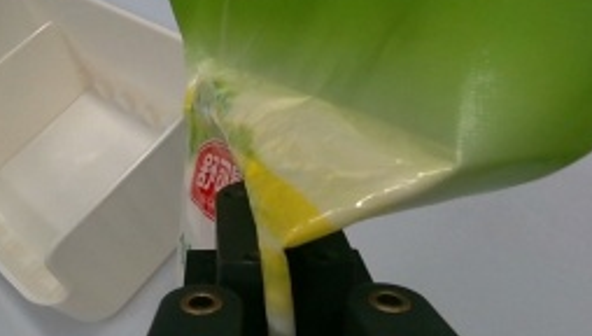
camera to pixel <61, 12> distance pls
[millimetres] 328 millimetres
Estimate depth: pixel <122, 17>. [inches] 11.0 inches
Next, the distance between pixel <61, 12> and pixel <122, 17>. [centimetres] 7.9 centimetres
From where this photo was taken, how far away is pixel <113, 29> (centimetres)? 29.6 centimetres
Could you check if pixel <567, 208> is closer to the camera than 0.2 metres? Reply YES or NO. NO
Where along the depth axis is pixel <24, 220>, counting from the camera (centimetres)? 31.9 centimetres
